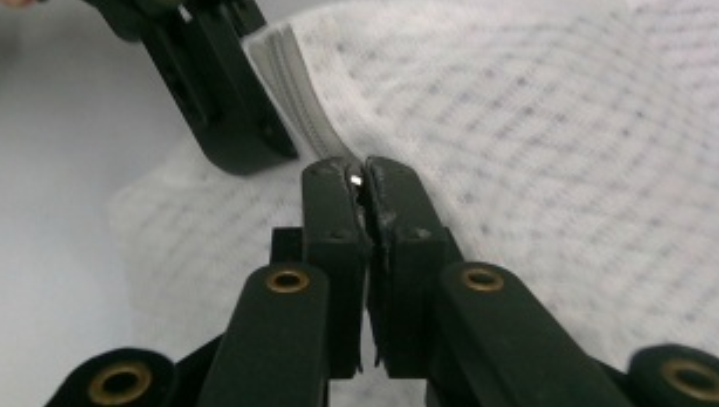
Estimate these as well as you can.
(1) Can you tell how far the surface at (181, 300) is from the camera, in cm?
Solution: ~14.7 cm
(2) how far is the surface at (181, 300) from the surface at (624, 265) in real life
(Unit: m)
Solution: ~0.116 m
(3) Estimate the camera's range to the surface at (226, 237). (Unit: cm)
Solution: ~15.2 cm
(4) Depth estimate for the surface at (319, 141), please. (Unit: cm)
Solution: ~11.0 cm
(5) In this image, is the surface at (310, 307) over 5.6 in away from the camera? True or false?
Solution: false
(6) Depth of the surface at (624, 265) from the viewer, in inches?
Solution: ~4.8 in
